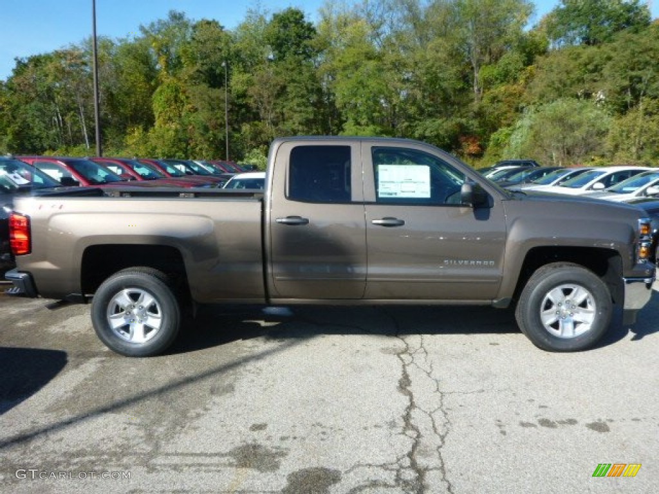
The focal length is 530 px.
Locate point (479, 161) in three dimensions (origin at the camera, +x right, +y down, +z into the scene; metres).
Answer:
(13.04, -7.43, 45.94)

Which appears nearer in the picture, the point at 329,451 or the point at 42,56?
the point at 329,451

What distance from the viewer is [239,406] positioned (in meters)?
3.82

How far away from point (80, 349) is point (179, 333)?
900 mm

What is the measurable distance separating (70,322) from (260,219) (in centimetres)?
277

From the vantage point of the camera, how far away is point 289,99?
45.7 meters

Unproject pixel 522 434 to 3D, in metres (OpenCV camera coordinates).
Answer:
(1.25, 1.22, 3.42)

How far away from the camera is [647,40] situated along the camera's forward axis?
102 feet

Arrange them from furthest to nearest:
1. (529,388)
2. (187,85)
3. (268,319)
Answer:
(187,85), (268,319), (529,388)

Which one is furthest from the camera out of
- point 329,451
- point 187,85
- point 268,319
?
point 187,85

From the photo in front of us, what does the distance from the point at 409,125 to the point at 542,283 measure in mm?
41481

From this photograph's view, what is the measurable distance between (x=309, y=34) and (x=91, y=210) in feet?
180

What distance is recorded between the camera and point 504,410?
3.72 meters

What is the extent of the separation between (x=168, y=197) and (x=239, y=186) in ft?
19.8

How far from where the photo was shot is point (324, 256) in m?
4.62

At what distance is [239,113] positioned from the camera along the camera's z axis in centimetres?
4756

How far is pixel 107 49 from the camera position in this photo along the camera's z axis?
59.8 m

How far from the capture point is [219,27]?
195 feet

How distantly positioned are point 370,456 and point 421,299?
1.86 metres

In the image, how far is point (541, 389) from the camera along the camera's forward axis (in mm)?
4059

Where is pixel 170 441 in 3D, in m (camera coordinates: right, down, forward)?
(-1.02, 1.24, 3.36)

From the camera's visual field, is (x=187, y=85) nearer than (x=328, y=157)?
No
